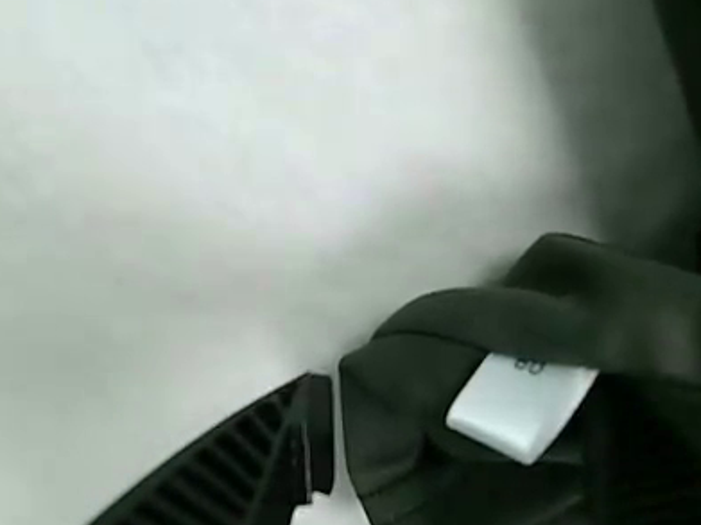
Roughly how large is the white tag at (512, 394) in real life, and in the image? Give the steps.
Real size ≈ 1.5 cm
Opposite edges: (472, 374), (567, 421)
Size in pixels = √((567 − 472)² + (421 − 374)²) = 106 px
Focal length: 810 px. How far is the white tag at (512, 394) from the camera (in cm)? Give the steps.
Depth = focal length × real size ÷ size in pixels = 810 × 1.5 ÷ 106 = 11.5 cm
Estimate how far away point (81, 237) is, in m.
0.147
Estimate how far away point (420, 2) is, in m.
0.131
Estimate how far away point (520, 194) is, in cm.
14.2
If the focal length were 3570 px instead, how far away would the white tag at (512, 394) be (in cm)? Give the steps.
Depth = focal length × real size ÷ size in pixels = 3570 × 1.5 ÷ 106 = 50.5 cm
